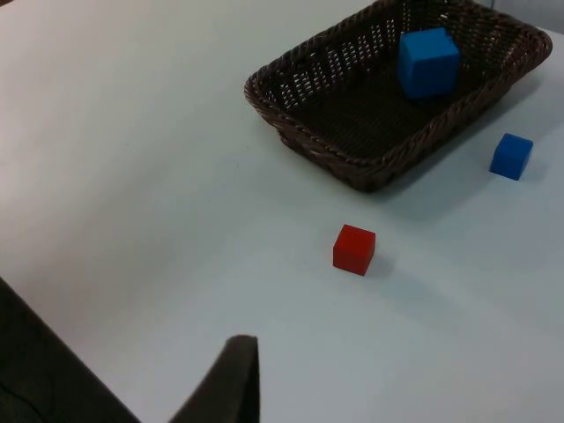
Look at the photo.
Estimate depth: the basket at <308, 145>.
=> Maybe 50.3 cm.
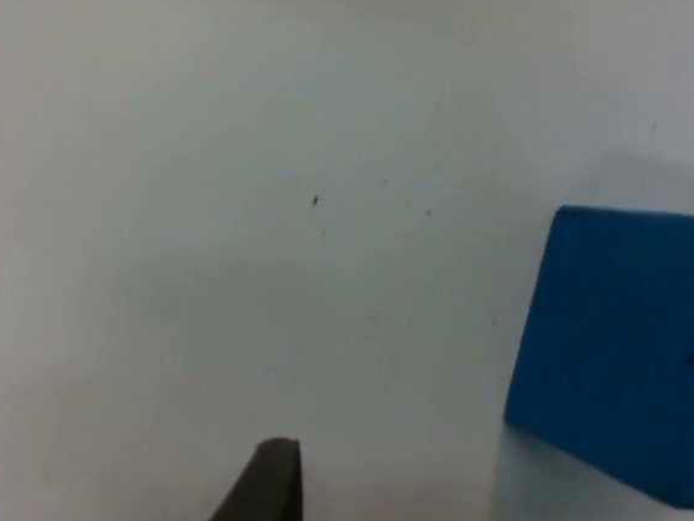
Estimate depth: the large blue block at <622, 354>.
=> Maybe 13.7 cm.
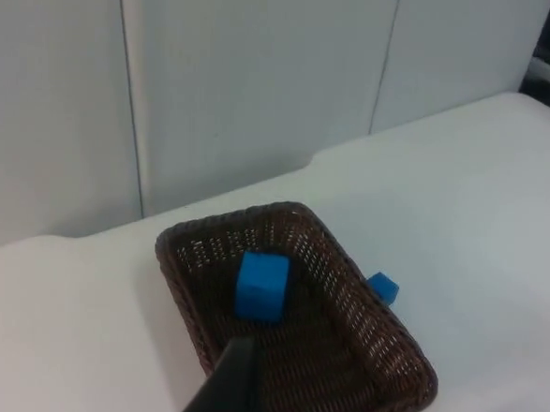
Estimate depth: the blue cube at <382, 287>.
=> Maybe 63.6 cm.
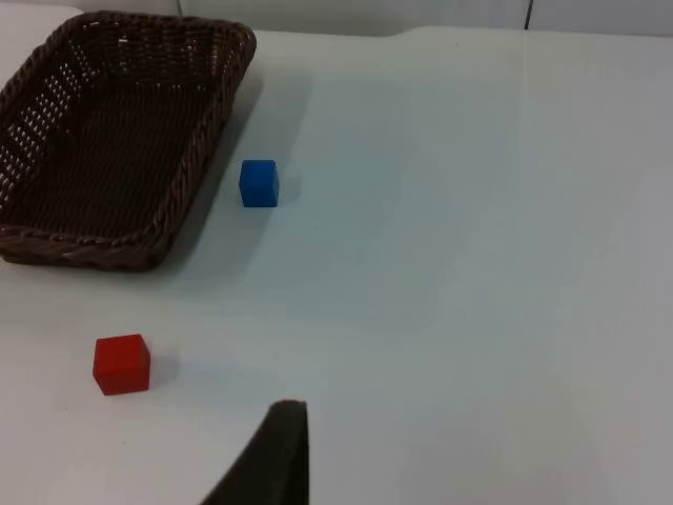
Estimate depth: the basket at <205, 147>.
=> Maybe 52.7 cm.
